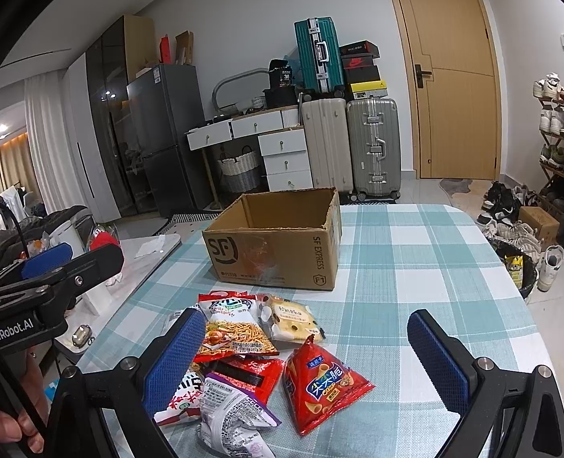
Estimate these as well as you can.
[request] At what distance from the camera does the cardboard box located at 275,243 appear, in inches? Digits only.
[reply] 13.1
[request] Checking: how far is the red triangular bag located at 323,383 from the cardboard box located at 275,243, in inches? Digits only.
[reply] 7.6
[request] Let me know the depth of the red triangular bag located at 323,383. In inches, please. Digits only.
[reply] 7.2
[request] What's the depth to the spot at pixel 436,299, in inches? Digits only.
[reply] 11.1
[request] How far into the scene is the spot at pixel 435,359, counting from the camera, in inches? Digits only.
[reply] 2.6
[request] Depth-wise, the spot at pixel 238,91 or the spot at pixel 189,400: which comes first?
[reply] spot at pixel 189,400
